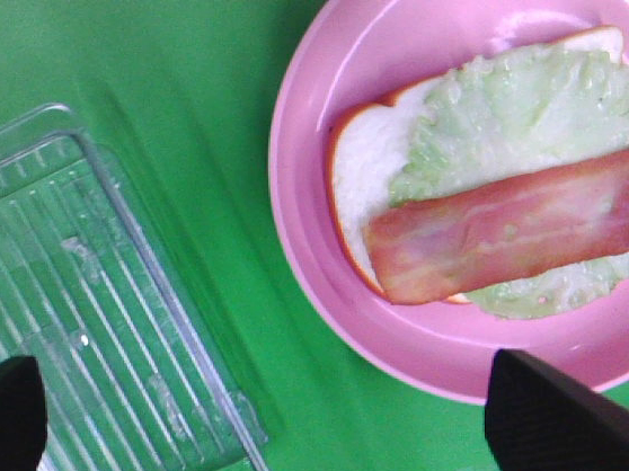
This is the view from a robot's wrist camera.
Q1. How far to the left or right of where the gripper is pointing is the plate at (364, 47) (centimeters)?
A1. Right by 4.6 centimeters

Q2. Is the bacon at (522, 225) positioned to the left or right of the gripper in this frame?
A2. Right

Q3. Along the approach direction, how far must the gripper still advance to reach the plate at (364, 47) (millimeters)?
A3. 159 millimeters

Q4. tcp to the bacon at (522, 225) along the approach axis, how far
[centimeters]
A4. 12.1 centimeters

